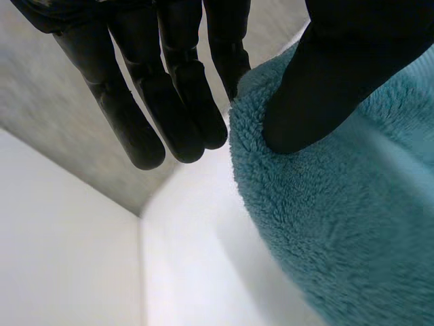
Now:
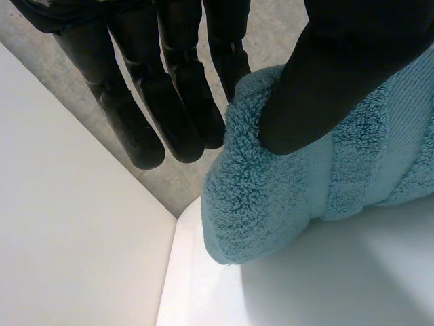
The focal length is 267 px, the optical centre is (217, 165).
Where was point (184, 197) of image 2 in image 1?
[143, 194]
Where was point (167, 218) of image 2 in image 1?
[130, 218]
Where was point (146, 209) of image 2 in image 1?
[106, 214]
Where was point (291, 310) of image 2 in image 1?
[284, 287]
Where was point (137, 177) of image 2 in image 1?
[88, 182]
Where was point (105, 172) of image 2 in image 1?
[52, 183]
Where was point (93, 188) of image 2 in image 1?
[43, 204]
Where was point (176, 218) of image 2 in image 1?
[138, 217]
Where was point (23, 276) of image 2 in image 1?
out of view
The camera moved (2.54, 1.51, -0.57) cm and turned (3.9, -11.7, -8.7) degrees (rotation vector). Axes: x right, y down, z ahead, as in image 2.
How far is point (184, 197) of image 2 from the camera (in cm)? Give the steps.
Match in image 1: (143, 194)
Lens distortion: small
Corrected for the turn = (143, 194) rotated by (-3.9, 11.7, 8.7) degrees = (194, 204)
Parallax in x = 194 - 184 = 10 px
Pixels from centre = 194 - 217 = -23 px
Depth = (focal length × move right - pixels from centre × move ahead) / parallax = (267 × 2.54 - (-23) × (-0.57)) / 10 = (678.18 - 13.11) / 10 = 665.07 / 10 = 66.5 cm
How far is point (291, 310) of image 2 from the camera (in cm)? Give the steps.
Match in image 1: (284, 287)
Lens distortion: small
Corrected for the turn = (284, 287) rotated by (-3.9, 11.7, 8.7) degrees = (326, 334)
Parallax in x = 326 - 291 = 35 px
Pixels from centre = 326 - 217 = 109 px
Depth = (focal length × move right - pixels from centre × move ahead) / parallax = (267 × 2.54 - 109 × (-0.57)) / 35 = (678.18 - (-62.13)) / 35 = 740.31 / 35 = 21.2 cm
